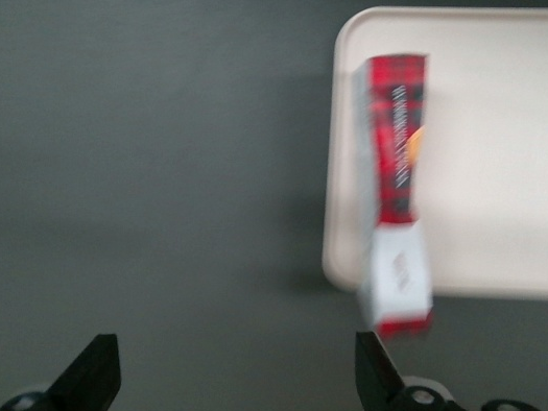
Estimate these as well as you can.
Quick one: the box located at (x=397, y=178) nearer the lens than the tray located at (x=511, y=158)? yep
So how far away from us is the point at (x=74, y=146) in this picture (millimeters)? Roughly 403 millimeters.
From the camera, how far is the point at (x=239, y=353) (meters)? The depth is 0.451 meters.
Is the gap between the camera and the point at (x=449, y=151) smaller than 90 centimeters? yep
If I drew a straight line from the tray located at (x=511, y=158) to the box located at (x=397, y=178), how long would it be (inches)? Around 6.7 inches, point to point.
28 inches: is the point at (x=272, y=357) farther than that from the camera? nope
